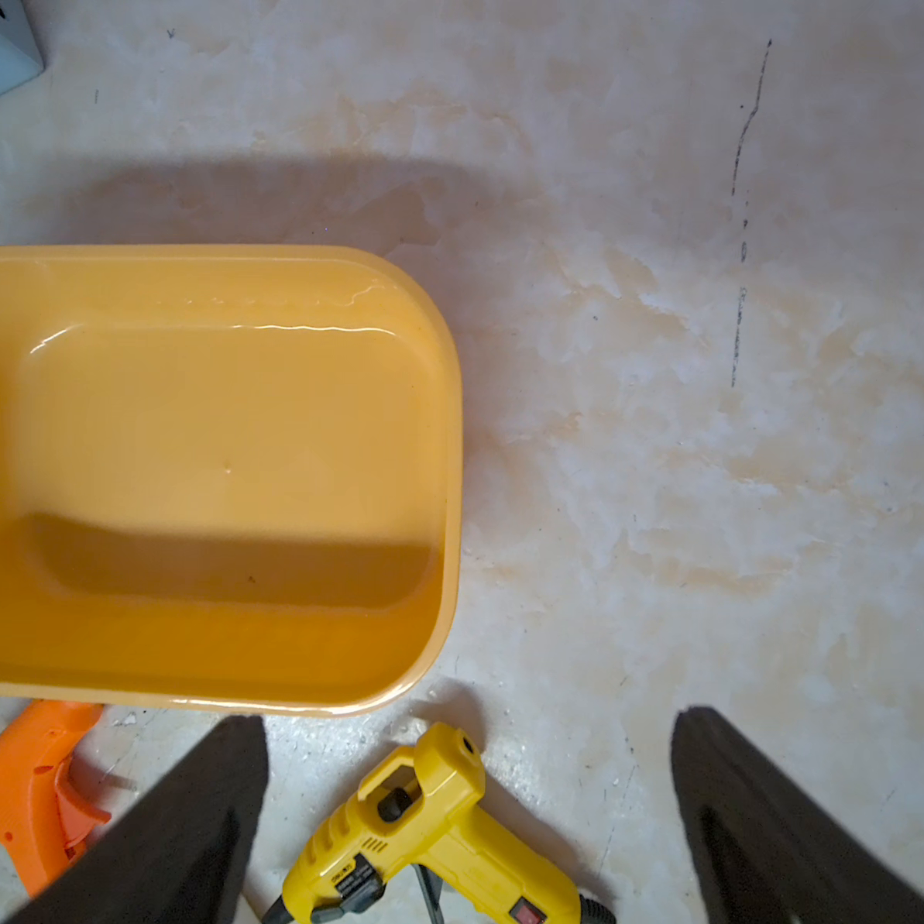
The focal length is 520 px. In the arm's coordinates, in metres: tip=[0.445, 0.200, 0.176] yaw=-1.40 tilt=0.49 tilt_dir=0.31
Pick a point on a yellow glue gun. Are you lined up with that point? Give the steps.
Yellow glue gun: at (413, 818)
Where the gripper would land: (487, 573)
Gap right in the image ≈ -0.033 m
Gap up in the image ≈ -0.102 m
Image right, in the arm's axes = (cos(yaw), sin(yaw)) = (cos(-1.40), sin(-1.40)) = (0.170, -0.985)
Image up, in the arm's axes = (-sin(yaw), cos(yaw)) = (0.985, 0.170)
Move = gap right * image right + gap up * image up = -0.033 * (0.170, -0.985) + (-0.102) * (0.985, 0.170) = (-0.106, 0.015) m
New position = tip + move = (0.445, 0.200) + (-0.106, 0.015) = (0.339, 0.215) m
Distance to move = sqrt((-0.106)^2 + 0.015^2) = 0.107 m
Lined up (within 0.02 m)? 0.107 >= 0.02, so no
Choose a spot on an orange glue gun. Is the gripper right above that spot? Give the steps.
Orange glue gun: at (16, 802)
Where the gripper would land: (487, 573)
Gap right in the image ≈ -0.235 m
Gap up in the image ≈ -0.110 m
Image right, in the arm's axes = (cos(yaw), sin(yaw)) = (cos(-1.40), sin(-1.40)) = (0.170, -0.985)
Image up, in the arm's axes = (-sin(yaw), cos(yaw)) = (0.985, 0.170)
Move = gap right * image right + gap up * image up = -0.235 * (0.170, -0.985) + (-0.110) * (0.985, 0.170) = (-0.148, 0.213) m
New position = tip + move = (0.445, 0.200) + (-0.148, 0.213) = (0.297, 0.413) m
Distance to move = sqrt((-0.148)^2 + 0.213^2) = 0.259 m
Lined up (within 0.02 m)? 0.259 >= 0.02, so no
